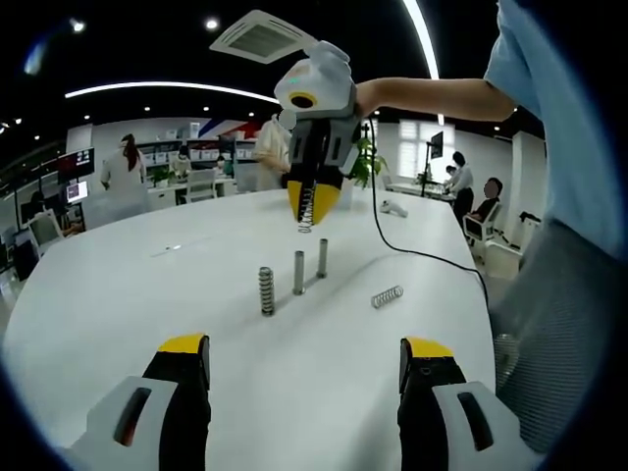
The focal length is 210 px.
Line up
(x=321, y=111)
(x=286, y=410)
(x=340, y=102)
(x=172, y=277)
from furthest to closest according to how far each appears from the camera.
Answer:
(x=172, y=277), (x=321, y=111), (x=340, y=102), (x=286, y=410)

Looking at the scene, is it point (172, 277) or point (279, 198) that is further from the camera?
point (279, 198)

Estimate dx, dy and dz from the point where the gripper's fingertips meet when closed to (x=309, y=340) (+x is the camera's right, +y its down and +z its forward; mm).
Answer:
(-2, 37, 74)

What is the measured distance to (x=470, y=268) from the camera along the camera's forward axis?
12.87 inches

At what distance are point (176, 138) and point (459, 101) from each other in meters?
5.93

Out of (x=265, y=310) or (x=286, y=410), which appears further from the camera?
(x=265, y=310)

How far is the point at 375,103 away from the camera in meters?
0.21

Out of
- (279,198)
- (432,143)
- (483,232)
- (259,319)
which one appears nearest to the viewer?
(259,319)

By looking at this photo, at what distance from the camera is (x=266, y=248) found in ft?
1.35

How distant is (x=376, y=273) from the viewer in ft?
1.07

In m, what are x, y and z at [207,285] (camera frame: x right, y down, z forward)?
(-0.147, 0.059, 0.274)

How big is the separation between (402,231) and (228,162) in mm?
4084

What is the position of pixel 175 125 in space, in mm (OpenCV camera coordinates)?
(-3538, -3169, 3978)

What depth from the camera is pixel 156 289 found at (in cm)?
24.3

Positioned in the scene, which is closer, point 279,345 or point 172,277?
point 279,345

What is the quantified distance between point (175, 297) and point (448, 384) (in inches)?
11.80

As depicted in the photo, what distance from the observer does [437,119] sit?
3.79 metres

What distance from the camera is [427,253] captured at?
0.41 meters

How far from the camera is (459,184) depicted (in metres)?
2.59

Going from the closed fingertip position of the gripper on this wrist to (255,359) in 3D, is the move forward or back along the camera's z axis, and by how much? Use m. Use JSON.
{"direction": "forward", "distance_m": 0.047}

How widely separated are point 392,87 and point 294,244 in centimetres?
34.6

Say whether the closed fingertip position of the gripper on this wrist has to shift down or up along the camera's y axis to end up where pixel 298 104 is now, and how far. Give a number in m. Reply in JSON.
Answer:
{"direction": "up", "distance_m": 0.200}

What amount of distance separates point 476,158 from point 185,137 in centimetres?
747.5

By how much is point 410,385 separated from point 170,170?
3.81m

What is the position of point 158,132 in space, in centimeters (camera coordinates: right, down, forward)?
(-386.6, -287.5, 371.4)

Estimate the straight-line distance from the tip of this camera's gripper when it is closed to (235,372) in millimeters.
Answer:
90

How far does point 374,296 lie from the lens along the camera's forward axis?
0.806ft
